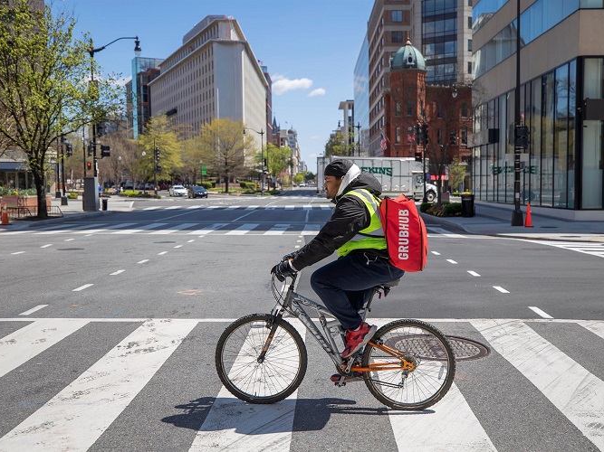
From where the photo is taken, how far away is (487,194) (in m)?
44.3

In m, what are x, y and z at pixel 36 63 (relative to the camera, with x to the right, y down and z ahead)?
(-13.28, -8.13, 30.83)

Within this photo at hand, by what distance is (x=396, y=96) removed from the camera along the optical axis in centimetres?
3953

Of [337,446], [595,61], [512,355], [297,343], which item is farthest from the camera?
[595,61]

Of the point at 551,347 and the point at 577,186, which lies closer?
the point at 551,347

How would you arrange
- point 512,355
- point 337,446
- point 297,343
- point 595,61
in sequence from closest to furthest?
1. point 337,446
2. point 297,343
3. point 512,355
4. point 595,61

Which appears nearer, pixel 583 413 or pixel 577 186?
pixel 583 413

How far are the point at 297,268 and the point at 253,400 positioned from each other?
1.22 metres

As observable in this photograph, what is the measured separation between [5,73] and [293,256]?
29411 mm

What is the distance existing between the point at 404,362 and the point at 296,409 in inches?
36.3

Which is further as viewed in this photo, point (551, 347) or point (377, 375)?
point (551, 347)

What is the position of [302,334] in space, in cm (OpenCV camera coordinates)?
(0, 127, 719)

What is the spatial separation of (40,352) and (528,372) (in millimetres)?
4883

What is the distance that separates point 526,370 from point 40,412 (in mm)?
4223

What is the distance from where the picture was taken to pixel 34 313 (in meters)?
8.41

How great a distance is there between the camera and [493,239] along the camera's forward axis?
66.3 ft

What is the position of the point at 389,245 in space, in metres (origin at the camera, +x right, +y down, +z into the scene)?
(0.64, 0.14, 4.45)

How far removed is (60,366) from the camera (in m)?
5.93

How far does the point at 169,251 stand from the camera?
16065 mm

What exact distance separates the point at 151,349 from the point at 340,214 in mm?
3094

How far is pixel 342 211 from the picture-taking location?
4448mm

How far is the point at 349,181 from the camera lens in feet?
15.4

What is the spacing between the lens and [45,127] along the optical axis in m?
30.6
